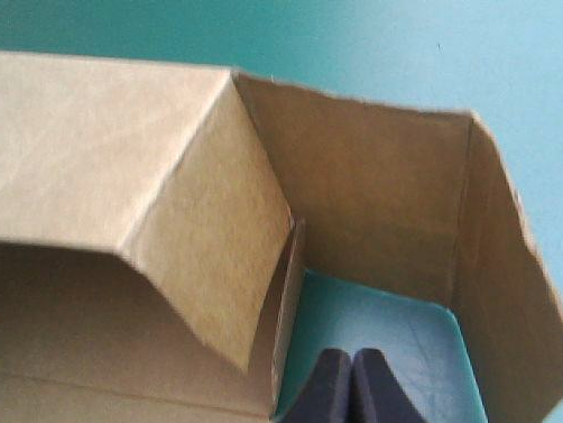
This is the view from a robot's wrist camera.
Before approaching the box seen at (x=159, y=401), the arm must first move 0.121 meters left and 0.149 meters down.
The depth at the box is 0.360 meters.
